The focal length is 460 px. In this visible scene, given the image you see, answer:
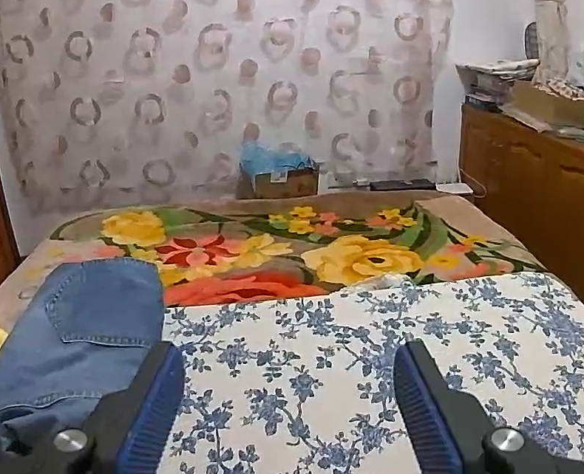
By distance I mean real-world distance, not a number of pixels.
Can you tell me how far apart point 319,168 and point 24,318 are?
6.456ft

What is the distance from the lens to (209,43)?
197.3 centimetres

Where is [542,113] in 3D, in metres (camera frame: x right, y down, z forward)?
(1.081, -0.532, 1.704)

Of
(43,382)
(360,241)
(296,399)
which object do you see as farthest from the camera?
(360,241)

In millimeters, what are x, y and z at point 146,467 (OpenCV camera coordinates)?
(-30, 48, 82)

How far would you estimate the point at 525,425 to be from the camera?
0.352 metres

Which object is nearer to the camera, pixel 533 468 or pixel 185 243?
pixel 533 468

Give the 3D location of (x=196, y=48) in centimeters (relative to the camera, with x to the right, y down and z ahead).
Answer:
(-44.8, -88.3, 197.2)

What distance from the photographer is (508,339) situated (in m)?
0.466

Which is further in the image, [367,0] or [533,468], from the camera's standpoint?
[367,0]

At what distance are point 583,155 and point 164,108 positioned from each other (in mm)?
1837

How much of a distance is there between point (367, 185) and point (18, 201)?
6.013ft

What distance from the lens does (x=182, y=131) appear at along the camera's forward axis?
6.933 feet

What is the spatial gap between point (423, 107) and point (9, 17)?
2149 millimetres

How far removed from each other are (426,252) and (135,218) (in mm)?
922

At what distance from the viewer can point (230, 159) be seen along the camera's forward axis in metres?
2.211

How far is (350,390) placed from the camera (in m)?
0.416

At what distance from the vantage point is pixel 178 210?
4.945 feet

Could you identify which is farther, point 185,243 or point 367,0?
point 367,0

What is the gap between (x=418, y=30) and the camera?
6.733 ft

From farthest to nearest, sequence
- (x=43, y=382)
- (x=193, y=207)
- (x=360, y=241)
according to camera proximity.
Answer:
(x=193, y=207) > (x=360, y=241) > (x=43, y=382)

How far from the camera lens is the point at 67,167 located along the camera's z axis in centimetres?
207.3

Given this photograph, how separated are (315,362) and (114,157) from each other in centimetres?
194.2
